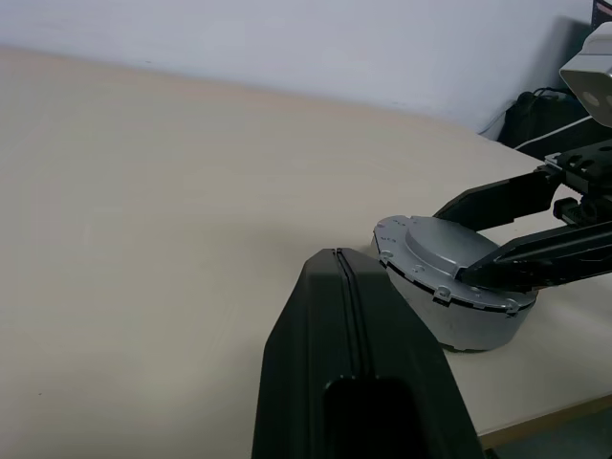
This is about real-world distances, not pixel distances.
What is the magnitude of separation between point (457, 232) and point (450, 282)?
48mm

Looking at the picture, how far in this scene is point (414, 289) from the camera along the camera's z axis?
17.8 centimetres

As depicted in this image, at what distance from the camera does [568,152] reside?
0.211 meters

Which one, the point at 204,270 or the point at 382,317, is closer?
the point at 382,317

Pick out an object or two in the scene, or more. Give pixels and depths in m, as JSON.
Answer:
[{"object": "round grey motor housing", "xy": [469, 330], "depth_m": 0.181}]

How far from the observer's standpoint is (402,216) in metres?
0.230

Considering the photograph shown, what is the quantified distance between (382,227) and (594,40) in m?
0.128

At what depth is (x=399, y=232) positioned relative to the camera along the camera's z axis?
0.705 ft

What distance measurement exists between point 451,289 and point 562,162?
4.03 inches

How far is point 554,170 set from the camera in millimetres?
214

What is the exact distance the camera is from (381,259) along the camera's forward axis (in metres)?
0.191

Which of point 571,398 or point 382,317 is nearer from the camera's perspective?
point 382,317

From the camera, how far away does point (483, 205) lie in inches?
9.09

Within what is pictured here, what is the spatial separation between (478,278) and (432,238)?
3.3cm

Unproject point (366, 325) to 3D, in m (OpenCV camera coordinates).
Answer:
(0.009, 0.016, 0.064)

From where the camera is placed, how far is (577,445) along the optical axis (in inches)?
6.91

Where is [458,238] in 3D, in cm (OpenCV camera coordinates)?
(8.1, 0.5, 21.1)
